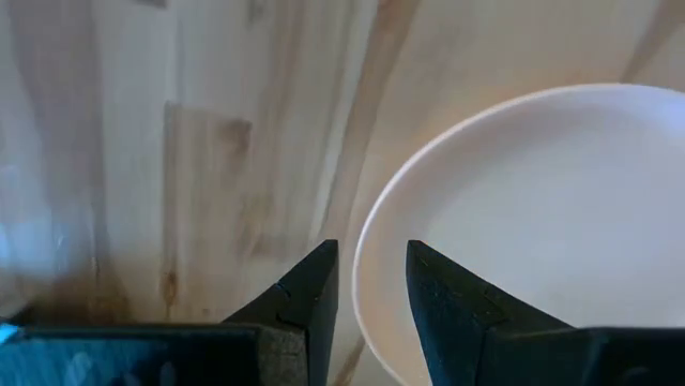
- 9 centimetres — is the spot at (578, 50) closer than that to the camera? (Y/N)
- N
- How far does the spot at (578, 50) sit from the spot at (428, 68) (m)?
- They're about 0.059 metres apart.
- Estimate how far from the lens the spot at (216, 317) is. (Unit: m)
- It's roughly 0.219 metres from the lens.
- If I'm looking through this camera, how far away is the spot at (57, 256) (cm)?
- Looks like 21.4 centimetres.
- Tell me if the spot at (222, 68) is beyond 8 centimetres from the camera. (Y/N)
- Y
